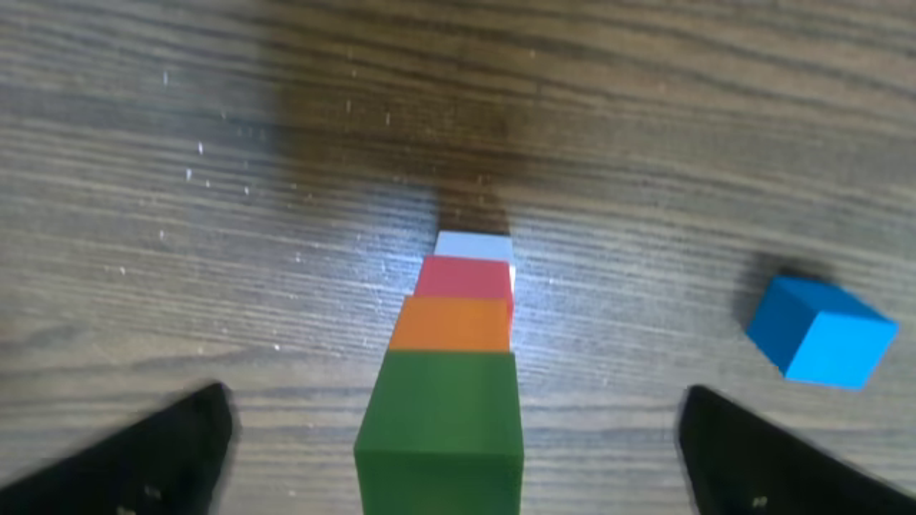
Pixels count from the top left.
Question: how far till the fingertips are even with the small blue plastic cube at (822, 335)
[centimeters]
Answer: 4.8

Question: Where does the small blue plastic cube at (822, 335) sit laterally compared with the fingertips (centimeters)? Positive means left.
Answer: -11.5

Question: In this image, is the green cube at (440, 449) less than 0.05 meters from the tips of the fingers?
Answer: Yes

